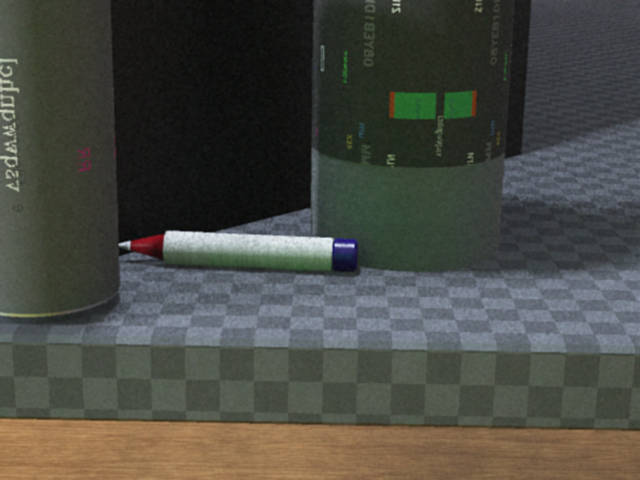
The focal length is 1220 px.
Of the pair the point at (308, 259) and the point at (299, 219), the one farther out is the point at (299, 219).
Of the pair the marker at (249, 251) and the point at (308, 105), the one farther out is the point at (308, 105).
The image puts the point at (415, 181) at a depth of 448 millimeters.
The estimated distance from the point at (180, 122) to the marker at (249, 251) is 63 millimeters.
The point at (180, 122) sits 477 millimeters from the camera.
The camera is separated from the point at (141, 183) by 470 millimeters.
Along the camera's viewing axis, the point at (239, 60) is 492 millimeters out.
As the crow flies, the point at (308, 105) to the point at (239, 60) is 46 millimeters.
